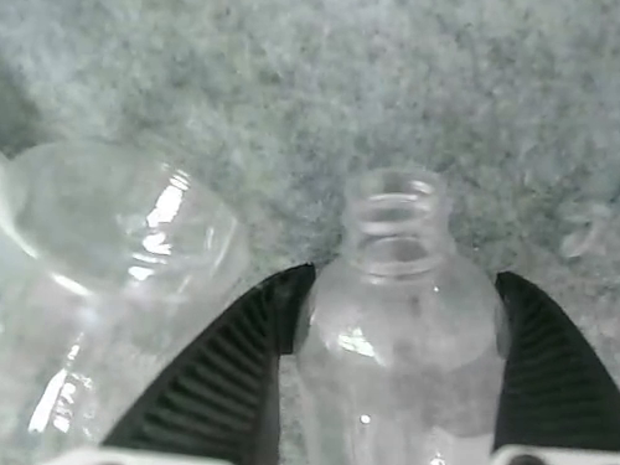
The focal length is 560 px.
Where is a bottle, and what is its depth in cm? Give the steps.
Position in the image: (402, 337)
Edges: (296, 331), (506, 331)
Size in the image = 506 − 296 = 210 px
Physical size ≈ 4.3 cm
Distance from the camera = focal length × physical size ÷ size in the image = 560 × 4.3 ÷ 210 = 11.5 cm
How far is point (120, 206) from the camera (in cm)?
11.4
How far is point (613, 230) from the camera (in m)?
0.13
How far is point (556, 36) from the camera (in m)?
0.12
